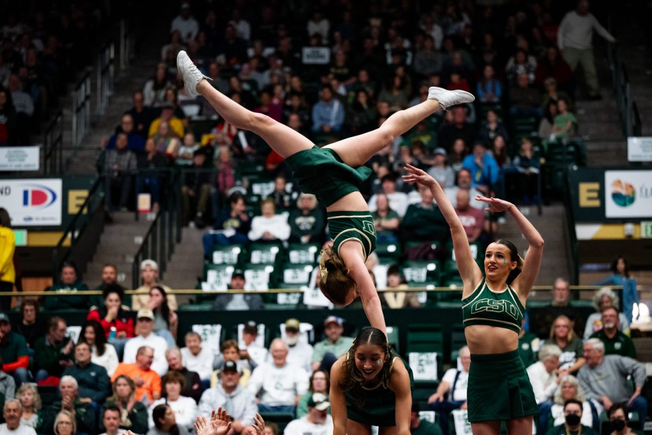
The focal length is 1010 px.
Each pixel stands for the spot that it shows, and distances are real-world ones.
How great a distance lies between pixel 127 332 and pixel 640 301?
600cm

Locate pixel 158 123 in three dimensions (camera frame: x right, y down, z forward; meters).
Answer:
(-2.62, -1.48, 15.73)

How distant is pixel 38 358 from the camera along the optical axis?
1102 centimetres

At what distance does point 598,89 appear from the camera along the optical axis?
57.1ft

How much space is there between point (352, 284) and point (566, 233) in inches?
346

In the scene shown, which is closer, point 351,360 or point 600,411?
point 351,360

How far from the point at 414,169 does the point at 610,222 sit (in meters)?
8.34

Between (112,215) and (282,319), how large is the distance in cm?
447

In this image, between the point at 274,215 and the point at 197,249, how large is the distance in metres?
1.55

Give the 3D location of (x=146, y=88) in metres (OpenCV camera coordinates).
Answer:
(-3.05, -2.20, 17.16)

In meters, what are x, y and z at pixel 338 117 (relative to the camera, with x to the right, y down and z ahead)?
(0.20, -1.56, 15.73)

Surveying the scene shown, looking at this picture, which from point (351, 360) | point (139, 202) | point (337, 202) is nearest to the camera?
point (351, 360)

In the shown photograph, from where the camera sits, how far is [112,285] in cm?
1153

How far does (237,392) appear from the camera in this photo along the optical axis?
403 inches

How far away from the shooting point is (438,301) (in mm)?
11781

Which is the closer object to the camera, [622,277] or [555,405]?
[555,405]

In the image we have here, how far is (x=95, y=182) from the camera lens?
47.1ft

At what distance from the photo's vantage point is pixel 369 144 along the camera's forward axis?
666 cm

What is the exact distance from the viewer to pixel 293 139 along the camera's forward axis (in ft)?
21.0

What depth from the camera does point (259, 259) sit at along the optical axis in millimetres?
13109

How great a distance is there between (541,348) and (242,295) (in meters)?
3.51

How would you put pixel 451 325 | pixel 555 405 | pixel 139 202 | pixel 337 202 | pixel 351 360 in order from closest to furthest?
pixel 351 360 < pixel 337 202 < pixel 555 405 < pixel 451 325 < pixel 139 202

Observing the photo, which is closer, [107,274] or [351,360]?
[351,360]
